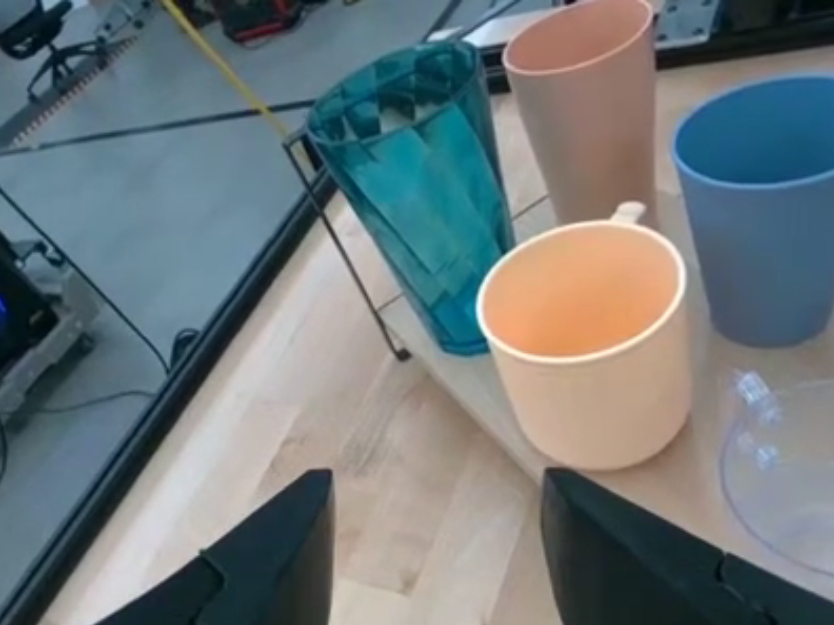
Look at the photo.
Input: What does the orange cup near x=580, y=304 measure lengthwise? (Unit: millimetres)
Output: 112 mm
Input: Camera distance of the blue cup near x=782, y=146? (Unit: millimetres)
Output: 310 mm
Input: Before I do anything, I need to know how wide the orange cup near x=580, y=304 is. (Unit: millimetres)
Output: 75 mm
